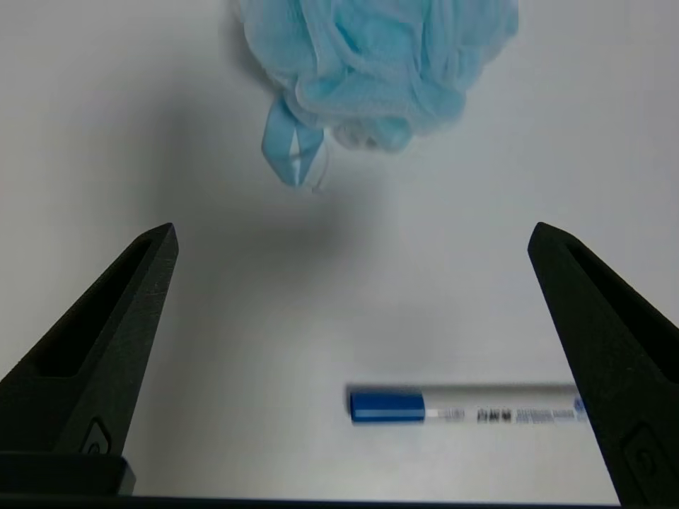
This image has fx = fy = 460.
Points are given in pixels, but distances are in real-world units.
**Question:** How far is the point at column 571, row 404 located from the point at column 482, row 331?
**Answer:** 6.7 cm

**Question:** Checking: how far is the point at column 556, row 68 from the point at column 15, row 172?
**Answer:** 35.4 cm

**Question:** I need to know which of the point at column 15, row 172 and the point at column 556, row 68 is farther from the camera.
**Answer:** the point at column 556, row 68

**Question:** What distance separates the point at column 155, row 138 from the point at column 26, row 306?
**Answer:** 12.5 cm

**Question:** What depth would a depth sensor at the camera report for the point at column 571, row 404?
**Answer:** 27.9 cm

**Question:** Can you tell how far the point at column 26, row 306 is from the camera?
**Answer:** 25.5 cm

